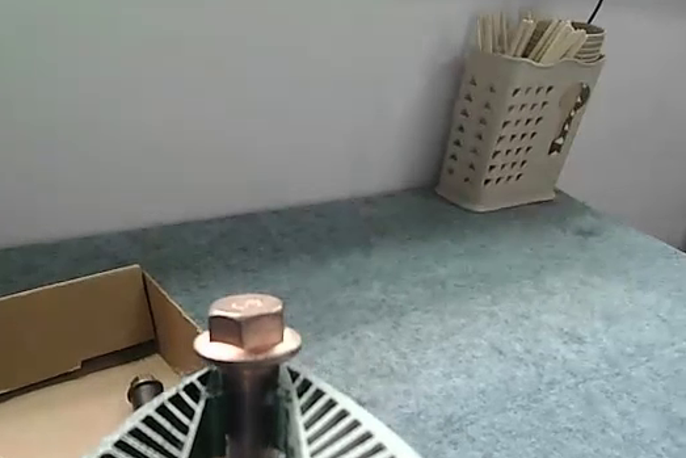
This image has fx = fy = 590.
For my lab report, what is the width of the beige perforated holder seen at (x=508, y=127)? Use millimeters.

About 141 millimeters.

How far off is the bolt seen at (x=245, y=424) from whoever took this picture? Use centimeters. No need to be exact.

About 12 centimeters.

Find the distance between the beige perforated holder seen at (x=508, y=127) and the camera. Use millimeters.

About 603 millimeters.

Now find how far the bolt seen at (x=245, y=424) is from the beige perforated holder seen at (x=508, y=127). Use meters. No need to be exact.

About 0.58 meters.

